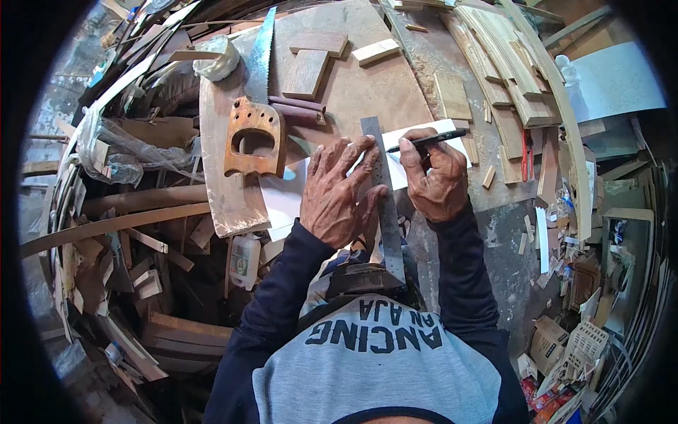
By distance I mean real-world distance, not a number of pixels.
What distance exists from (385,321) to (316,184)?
213 mm

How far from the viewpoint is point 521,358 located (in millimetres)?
1162

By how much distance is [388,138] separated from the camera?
29.1 cm

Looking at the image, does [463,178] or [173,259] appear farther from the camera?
[173,259]

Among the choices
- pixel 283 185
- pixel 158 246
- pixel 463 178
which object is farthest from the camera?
pixel 158 246

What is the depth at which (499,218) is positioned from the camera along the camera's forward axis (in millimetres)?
1247

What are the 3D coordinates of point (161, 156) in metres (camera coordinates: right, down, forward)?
(-0.886, -0.295, 0.688)

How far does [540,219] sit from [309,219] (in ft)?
5.673

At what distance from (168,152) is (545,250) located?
2.544 metres

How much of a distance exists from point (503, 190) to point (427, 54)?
346 millimetres

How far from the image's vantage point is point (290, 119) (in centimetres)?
30.7

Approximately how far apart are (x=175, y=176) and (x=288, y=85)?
117.5cm

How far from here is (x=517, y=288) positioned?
1260 mm

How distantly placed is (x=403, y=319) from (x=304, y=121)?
1.091 feet

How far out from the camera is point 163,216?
2.563ft

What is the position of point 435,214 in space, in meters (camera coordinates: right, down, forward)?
(0.094, -0.005, 0.229)

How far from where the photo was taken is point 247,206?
31.5 centimetres

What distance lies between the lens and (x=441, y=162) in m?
0.201

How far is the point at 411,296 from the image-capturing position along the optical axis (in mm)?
427

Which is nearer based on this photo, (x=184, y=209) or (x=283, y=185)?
(x=283, y=185)

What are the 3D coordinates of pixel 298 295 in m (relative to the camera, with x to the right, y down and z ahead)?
(-0.069, 0.101, 0.270)

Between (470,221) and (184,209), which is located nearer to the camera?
(470,221)

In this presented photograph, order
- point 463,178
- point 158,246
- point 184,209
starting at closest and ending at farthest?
point 463,178 → point 158,246 → point 184,209
